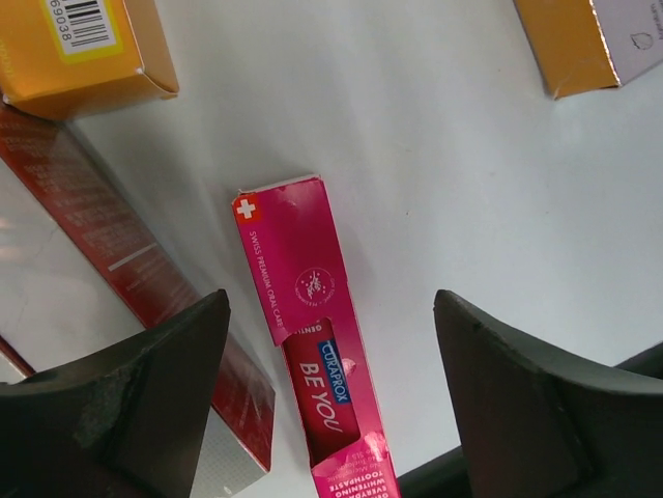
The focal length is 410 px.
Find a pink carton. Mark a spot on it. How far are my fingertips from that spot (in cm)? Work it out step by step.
Where the fingertips would meet: at (330, 300), depth ≈ 14.9 cm
Pink carton: at (284, 218), depth ≈ 15.5 cm
Ahead = object depth − fingertip depth = 15.5 − 14.9 = 0.6 cm
Right of the fingertips ≈ -1.8 cm
Down from the fingertips ≈ -3.1 cm
Straight-line distance = √(ahead² + right² + down²) = √(0.6² + (-1.8)² + (-3.1)²) = 3.6 cm
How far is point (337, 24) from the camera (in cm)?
17.5
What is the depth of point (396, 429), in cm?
21.9
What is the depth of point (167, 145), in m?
0.18
